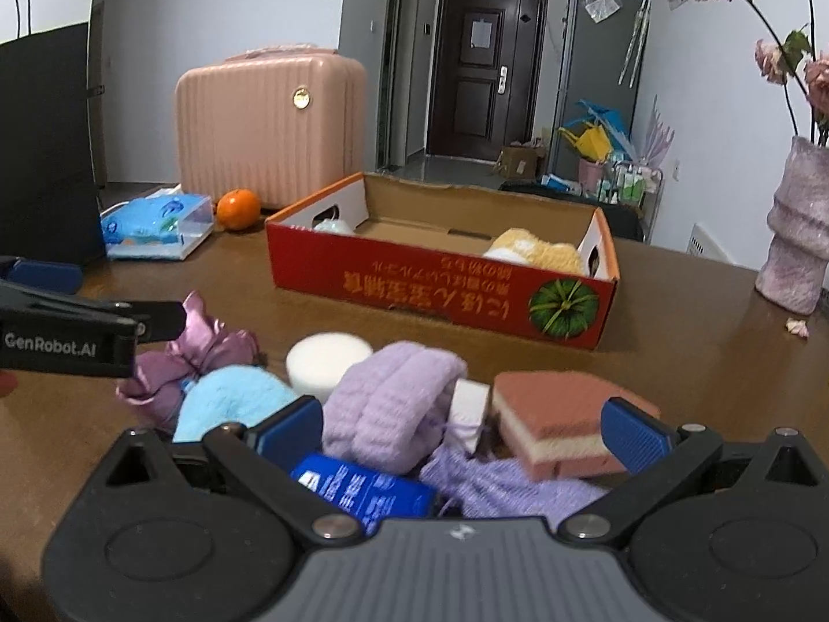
How far should the jaws open to grab the lilac towel roll at pixel 387,412? In cm, please. Roughly is fine.
=> 6 centimetres
What's the depth of the lilac towel roll at pixel 387,412 in this frame? In cm, please. Roughly is fine.
=> 22 centimetres
